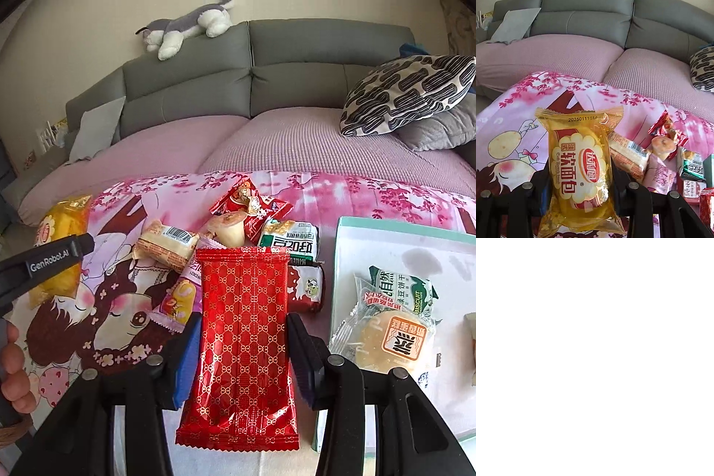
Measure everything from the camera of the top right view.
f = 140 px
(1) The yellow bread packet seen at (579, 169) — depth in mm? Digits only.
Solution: 78
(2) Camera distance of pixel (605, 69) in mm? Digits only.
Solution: 546
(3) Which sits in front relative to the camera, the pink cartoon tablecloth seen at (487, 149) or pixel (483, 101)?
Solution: pink cartoon tablecloth seen at (487, 149)
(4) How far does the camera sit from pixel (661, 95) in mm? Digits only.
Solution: 400
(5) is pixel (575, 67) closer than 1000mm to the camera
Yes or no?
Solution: yes
